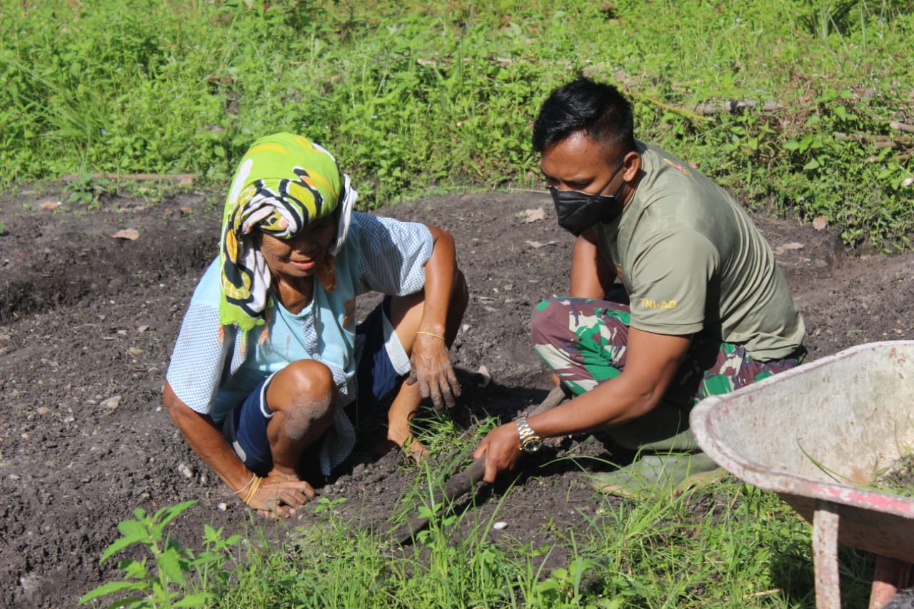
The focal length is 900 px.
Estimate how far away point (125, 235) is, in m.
4.91
